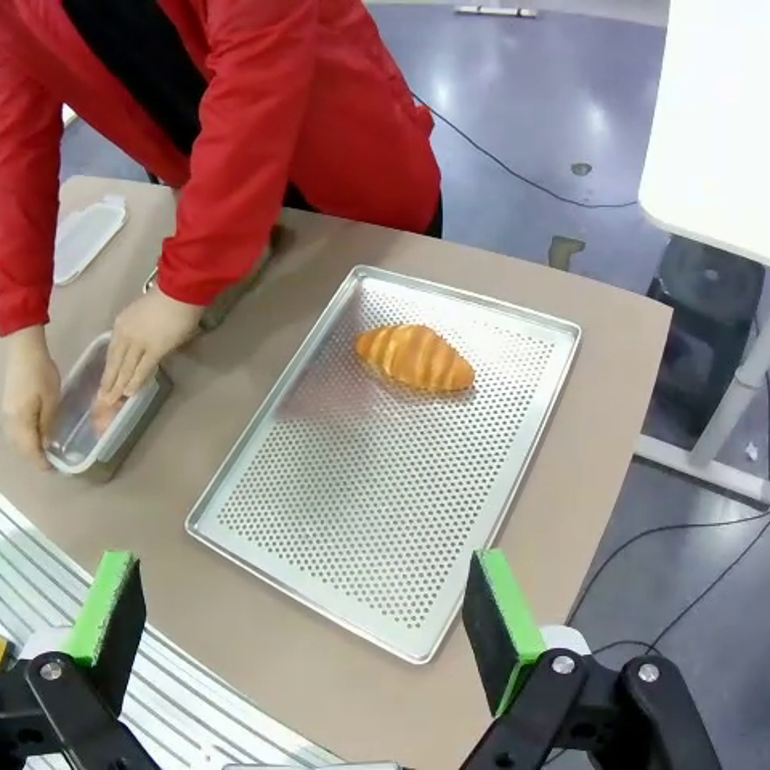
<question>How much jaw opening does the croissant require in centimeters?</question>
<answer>7.4 cm</answer>
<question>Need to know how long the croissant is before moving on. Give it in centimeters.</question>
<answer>12.0 cm</answer>
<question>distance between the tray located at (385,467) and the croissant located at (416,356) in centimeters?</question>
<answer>12.3 cm</answer>
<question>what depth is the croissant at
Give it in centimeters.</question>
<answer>61.8 cm</answer>
